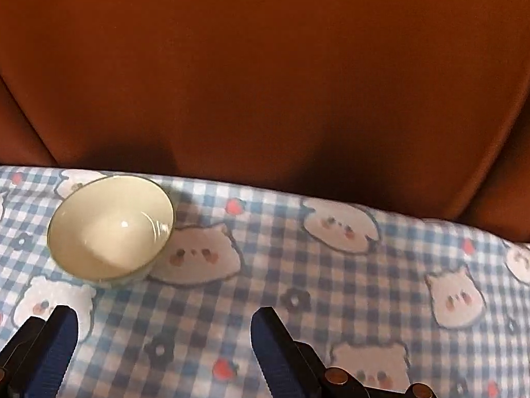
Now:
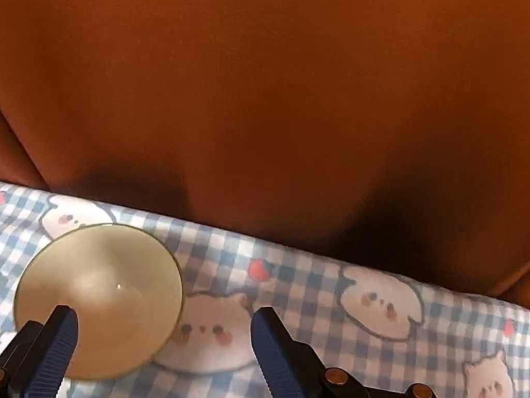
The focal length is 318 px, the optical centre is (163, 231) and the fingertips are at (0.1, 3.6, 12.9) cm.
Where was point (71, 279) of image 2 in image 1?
[85, 224]
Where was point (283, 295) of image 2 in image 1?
[256, 223]
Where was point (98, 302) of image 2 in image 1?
[108, 239]
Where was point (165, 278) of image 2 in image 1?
[160, 209]
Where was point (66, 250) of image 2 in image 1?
[79, 204]
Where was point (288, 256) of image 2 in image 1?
[256, 194]
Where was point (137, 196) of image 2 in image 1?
[132, 161]
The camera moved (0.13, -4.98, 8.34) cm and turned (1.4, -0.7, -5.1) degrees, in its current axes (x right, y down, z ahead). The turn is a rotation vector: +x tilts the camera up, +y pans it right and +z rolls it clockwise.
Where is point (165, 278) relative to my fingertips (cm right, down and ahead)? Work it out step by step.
In image 1: (160, 209)
Lens distortion: small
Corrected for the turn = (160, 209) rotated by (-1.4, 0.7, 5.1) degrees = (166, 217)
Parallax in y = 217 - 278 = -61 px
Pixels from centre = 217 - 231 = -14 px
Depth = (focal length * move down - pixels from centre * move ahead) / parallax = (318 * (-4.98) - (-14) * 8.34) / (-61) = (-1583.64 - (-116.76)) / (-61) = -1466.88 / (-61) = 24.0 cm
Right of the camera = (x - centre x) * depth / focal length = (165 - 163) * 24.0 / 318 = 0.2 cm
Down from the camera = (y - centre y) * depth / focal length = (278 - 231) * 24.0 / 318 = 3.5 cm
Offset = (right, down, depth) - fingertips = (0.2, 3.5, 24.0) - (0.1, 3.6, 12.9) = (0.1, -0.1, 11.1) cm
Between the fingers? no
